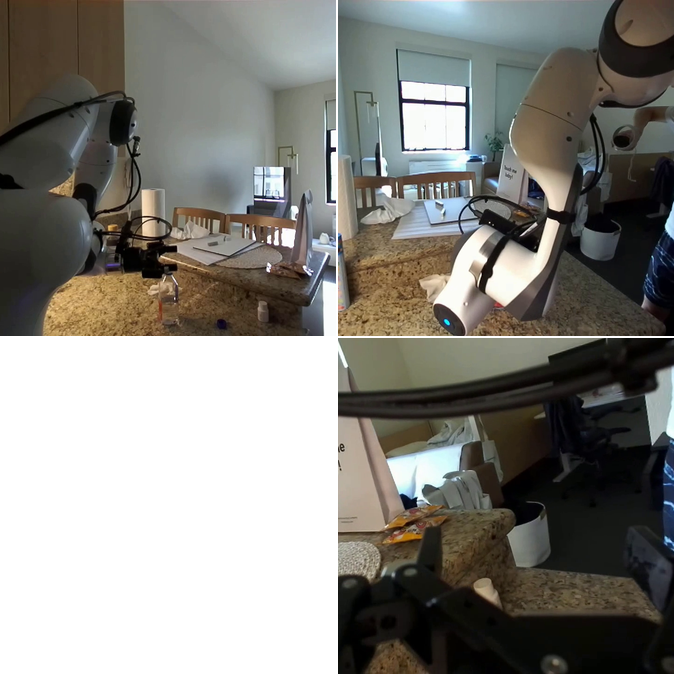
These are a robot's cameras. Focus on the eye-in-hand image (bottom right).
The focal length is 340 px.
Tell me how far into the scene the point at x=609, y=548 sits, measured from the camera. I need it in millimetres. Answer in JSON.
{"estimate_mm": 2265}

What's the range from the camera to the point at x=450, y=437? I need it in millimetres. Answer in JSON.
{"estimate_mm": 3677}

distance the point at x=605, y=618 and the point at x=607, y=599
I need it in millimetres. Answer in JSON.
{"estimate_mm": 416}

what is the distance from camera to the point at x=514, y=582 minus the distance to the point at x=607, y=599
I need it in millimetres. Answer in JSON.
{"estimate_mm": 91}

the point at x=605, y=618 further than 70 millimeters from cam
Answer in JSON.
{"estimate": true}

What distance is there between the point at x=450, y=437 and the point at x=456, y=578? I need it in millimetres. Answer in JSON.
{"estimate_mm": 3376}

Looking at this photo, what's the depth of the point at x=479, y=453? I need it in millimetres. Answer in JSON.
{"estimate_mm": 2421}

Along the viewing direction, how far away is the point at x=456, y=578? I need it in millimetres. Answer in JSON.
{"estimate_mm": 455}

